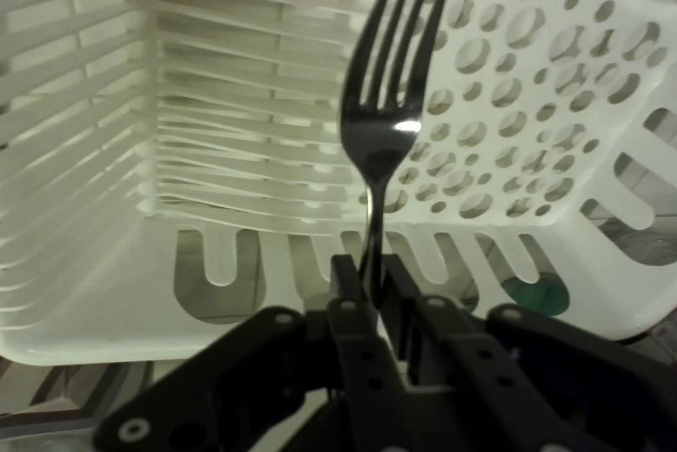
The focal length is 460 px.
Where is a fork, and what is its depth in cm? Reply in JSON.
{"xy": [379, 129], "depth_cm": 14.6}
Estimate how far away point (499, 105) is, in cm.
31.9
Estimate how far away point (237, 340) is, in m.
0.110
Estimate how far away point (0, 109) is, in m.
0.184
